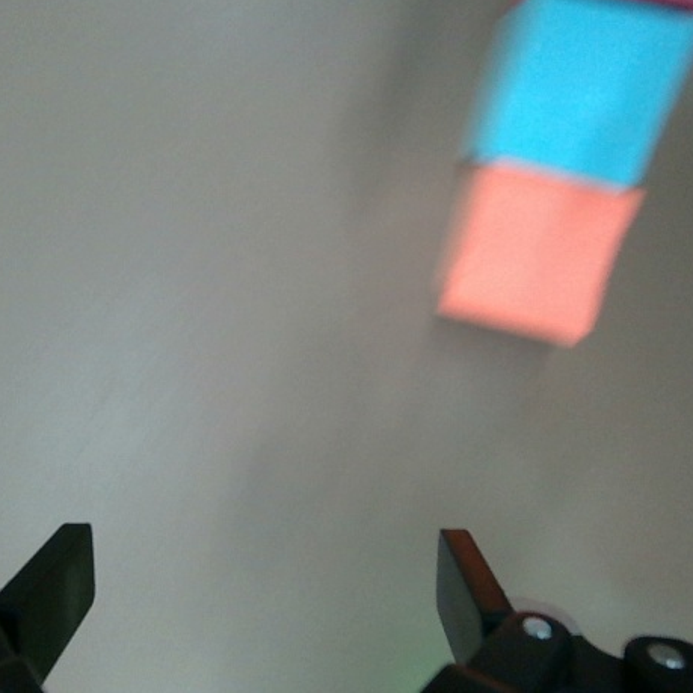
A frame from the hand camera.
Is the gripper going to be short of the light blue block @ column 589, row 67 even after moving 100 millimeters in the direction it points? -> No.
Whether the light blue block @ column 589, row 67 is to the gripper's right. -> Yes.
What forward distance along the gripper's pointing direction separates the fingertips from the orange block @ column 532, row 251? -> About 0.095 meters along the axis.
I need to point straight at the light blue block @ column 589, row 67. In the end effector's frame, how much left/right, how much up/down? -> You'd move 0.118 meters right and 0.158 meters up.
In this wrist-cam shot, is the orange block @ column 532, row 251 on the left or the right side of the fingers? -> My answer: right.
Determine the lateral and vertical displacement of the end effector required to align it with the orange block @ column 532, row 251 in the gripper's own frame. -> You'd move 0.108 meters right and 0.091 meters up.
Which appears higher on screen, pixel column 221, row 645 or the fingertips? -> In the photo, the fingertips appear higher than pixel column 221, row 645.
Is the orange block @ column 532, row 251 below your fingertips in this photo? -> No.
